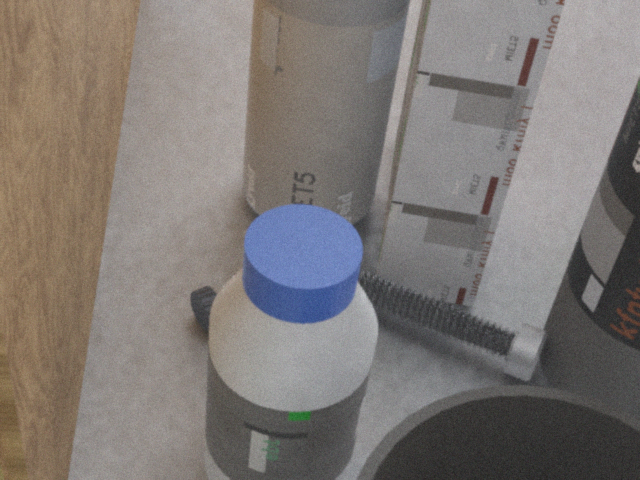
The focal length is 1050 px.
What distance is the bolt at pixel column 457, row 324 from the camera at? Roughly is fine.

around 36 centimetres

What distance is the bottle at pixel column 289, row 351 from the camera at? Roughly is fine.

around 27 centimetres

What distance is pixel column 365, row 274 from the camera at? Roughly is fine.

around 37 centimetres

